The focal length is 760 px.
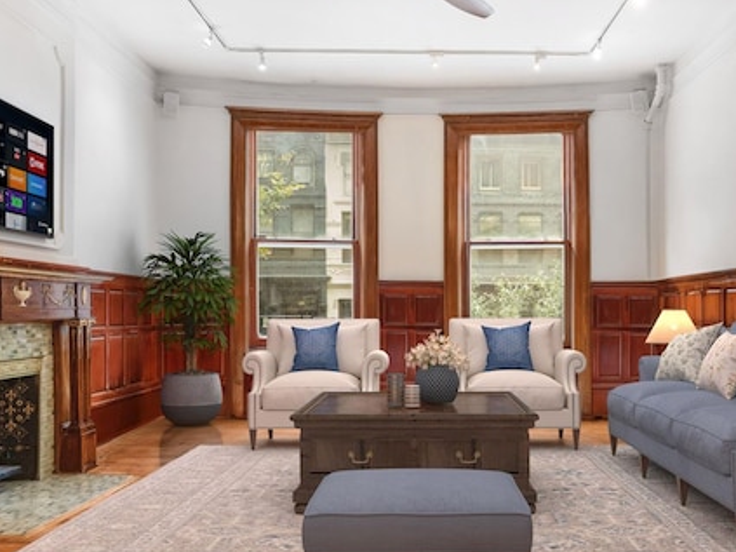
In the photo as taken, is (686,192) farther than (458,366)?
Yes

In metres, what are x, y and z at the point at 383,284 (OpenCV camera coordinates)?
(0.17, 0.09, 7.79)

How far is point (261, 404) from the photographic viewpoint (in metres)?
5.88

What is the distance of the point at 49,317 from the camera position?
506 centimetres

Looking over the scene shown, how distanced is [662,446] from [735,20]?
3.50m

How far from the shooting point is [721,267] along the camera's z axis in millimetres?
5910

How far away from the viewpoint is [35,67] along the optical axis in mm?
5362

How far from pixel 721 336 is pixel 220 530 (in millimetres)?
3145

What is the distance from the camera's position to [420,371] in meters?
4.55

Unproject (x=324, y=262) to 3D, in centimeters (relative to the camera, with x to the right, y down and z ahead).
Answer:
(-44, -14, 791)

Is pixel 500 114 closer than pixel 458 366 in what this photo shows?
No

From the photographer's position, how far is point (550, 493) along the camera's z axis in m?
4.31

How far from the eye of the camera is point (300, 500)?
13.3 ft

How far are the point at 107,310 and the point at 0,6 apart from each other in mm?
2532

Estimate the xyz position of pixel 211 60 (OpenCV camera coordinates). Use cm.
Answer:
(-142, -198, 725)

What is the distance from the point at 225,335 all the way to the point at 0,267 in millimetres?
3301

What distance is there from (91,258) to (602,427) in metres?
4.67

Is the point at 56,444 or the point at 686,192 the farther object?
the point at 686,192

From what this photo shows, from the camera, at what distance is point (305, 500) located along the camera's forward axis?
4.06 meters

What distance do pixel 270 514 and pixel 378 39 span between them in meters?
4.18

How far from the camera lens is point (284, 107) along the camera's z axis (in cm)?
786

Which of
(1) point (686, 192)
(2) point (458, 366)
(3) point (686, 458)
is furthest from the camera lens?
(1) point (686, 192)

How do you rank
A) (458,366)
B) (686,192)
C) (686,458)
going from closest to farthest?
(686,458), (458,366), (686,192)
